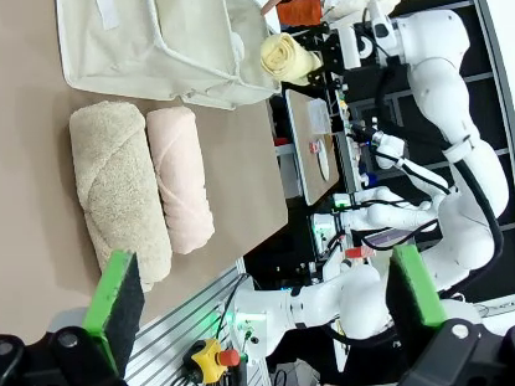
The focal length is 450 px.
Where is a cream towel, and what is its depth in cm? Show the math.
Location: (180, 178)
Edges: (168, 108), (193, 250)
Apparent size = √((193 - 168)² + (250 - 108)²) = 144 px
Actual size ≈ 20.9 cm
Distance from the camera = focal length · actual size / apparent size = 450 · 20.9 / 144 = 65.3 cm
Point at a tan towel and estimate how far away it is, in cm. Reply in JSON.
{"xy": [118, 189], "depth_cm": 46.5}
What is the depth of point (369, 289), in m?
1.00
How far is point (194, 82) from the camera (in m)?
0.68
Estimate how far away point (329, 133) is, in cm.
291.0
